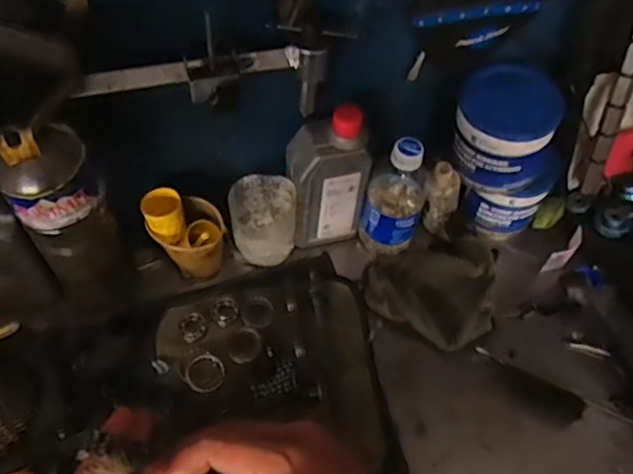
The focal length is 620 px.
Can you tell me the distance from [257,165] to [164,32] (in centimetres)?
20.9

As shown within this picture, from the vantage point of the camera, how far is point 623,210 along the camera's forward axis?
0.724 meters

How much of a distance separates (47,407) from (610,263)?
0.617 metres

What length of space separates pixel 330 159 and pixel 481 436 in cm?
30.9

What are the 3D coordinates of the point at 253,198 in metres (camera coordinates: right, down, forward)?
(-0.070, -0.043, 0.703)

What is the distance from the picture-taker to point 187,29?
500mm

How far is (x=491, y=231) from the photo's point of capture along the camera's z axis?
2.501 feet

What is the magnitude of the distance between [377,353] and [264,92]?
0.300 metres

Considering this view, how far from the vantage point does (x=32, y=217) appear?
512mm

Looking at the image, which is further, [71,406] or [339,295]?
[339,295]

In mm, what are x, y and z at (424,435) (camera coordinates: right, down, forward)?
(106, 194, 609)

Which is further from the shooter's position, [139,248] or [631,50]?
[139,248]

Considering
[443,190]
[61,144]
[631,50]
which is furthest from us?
[443,190]

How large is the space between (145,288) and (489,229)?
0.407 m

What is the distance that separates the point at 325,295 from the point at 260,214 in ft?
0.396

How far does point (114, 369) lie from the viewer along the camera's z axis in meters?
0.633

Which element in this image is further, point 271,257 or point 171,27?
point 271,257

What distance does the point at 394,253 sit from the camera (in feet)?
2.412

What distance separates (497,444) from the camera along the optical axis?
1.989ft

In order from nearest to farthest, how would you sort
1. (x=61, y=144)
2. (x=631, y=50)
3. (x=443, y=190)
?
(x=61, y=144)
(x=631, y=50)
(x=443, y=190)

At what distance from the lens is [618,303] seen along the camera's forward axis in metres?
0.707

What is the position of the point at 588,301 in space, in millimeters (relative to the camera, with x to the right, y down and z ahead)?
(295, 70, 678)

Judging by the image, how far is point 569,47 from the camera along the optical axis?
0.629 m
